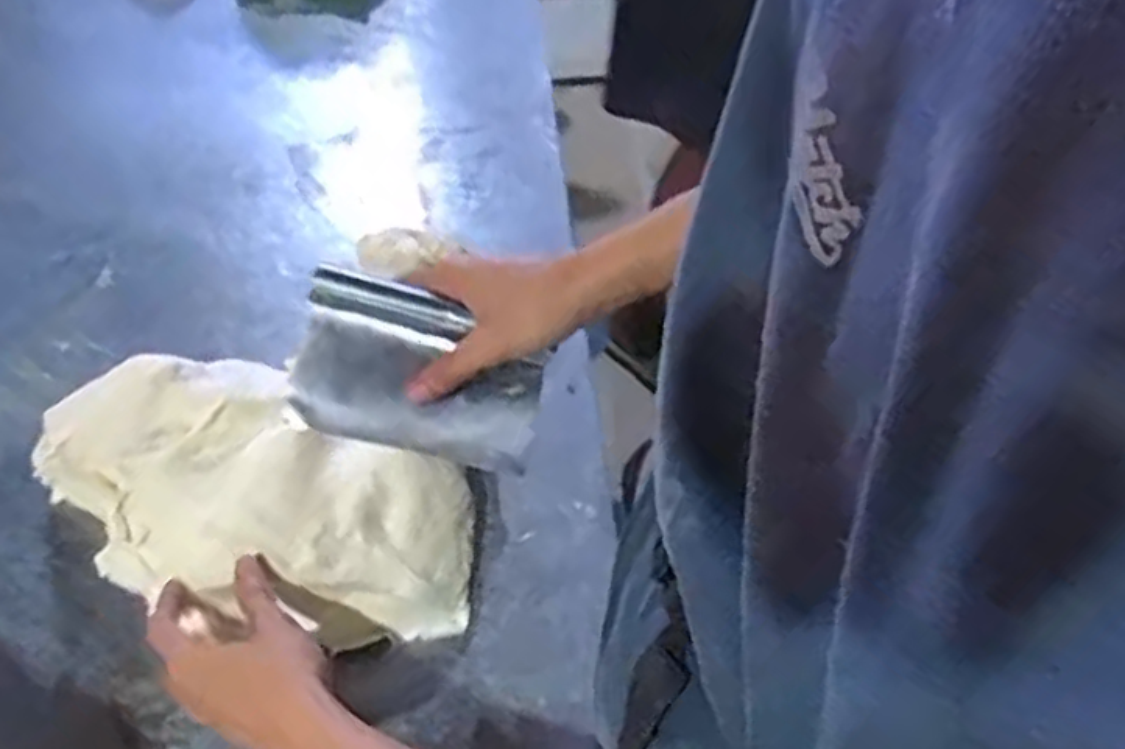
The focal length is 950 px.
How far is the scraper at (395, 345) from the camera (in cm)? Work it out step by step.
Endpoints: (300, 346), (540, 403)
Real size ≈ 14.9 cm
Size in the image = sqrt((540 - 300)^2 + (403 - 346)^2) = 247 px
Depth = focal length * real size / size in the image = 950 * 14.9 / 247 = 57.3 cm
